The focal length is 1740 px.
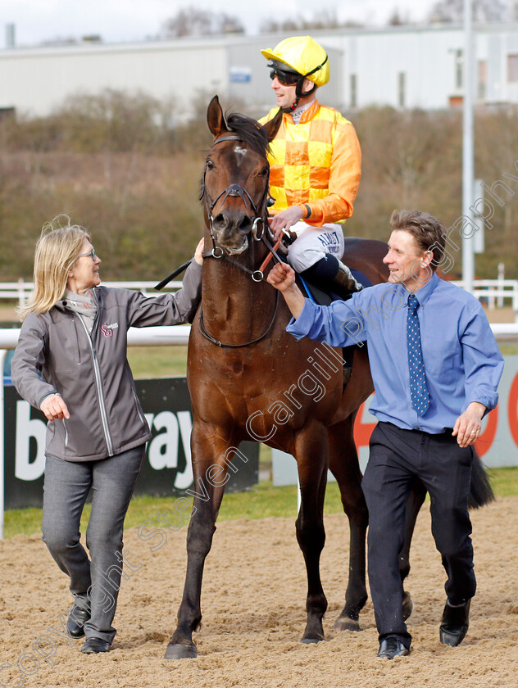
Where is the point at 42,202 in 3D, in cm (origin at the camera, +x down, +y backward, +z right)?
(-451, -5541, -691)

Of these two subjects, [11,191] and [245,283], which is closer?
[245,283]

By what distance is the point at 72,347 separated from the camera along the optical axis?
22.7ft

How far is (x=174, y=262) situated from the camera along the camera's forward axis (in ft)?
167

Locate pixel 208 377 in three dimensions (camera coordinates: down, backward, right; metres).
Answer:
(0.14, -7.17, -0.21)

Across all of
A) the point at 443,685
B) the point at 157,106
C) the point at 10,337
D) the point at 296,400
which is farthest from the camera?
the point at 157,106

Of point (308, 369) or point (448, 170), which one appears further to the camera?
point (448, 170)

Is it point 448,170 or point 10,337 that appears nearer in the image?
point 10,337

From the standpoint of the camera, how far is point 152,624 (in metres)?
7.86

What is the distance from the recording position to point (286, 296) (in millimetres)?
6871

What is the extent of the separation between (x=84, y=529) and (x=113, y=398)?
4.37 m

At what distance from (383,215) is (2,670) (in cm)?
5025

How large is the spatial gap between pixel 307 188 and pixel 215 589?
2.27m

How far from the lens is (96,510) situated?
695cm

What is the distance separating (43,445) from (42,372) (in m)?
4.35

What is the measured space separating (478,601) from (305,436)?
65.0 inches

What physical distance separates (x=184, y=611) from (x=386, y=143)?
5844cm

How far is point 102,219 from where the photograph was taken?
177ft

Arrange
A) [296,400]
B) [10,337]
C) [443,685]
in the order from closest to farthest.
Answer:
[443,685]
[296,400]
[10,337]

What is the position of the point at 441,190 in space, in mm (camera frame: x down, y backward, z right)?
(-5121, -57906, 6077)

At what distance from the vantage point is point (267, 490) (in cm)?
1371

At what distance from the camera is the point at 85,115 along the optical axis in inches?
2803

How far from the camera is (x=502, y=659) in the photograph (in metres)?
6.50
